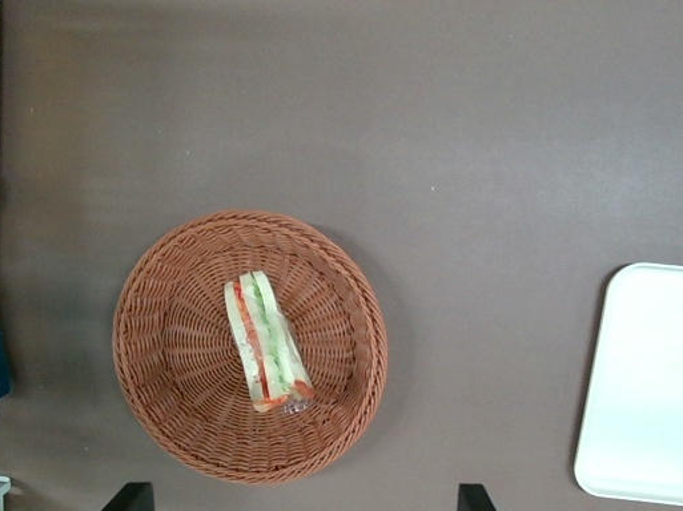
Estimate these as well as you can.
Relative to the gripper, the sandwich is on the left.
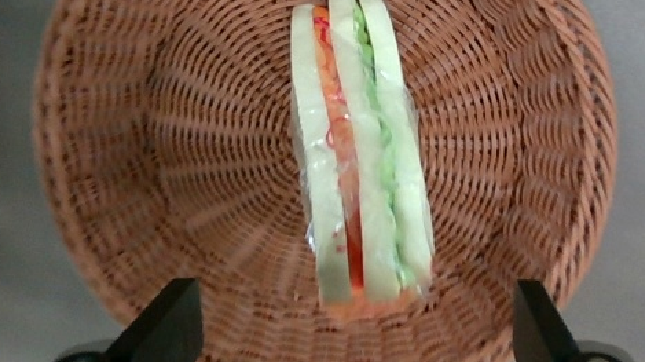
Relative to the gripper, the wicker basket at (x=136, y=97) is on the left.
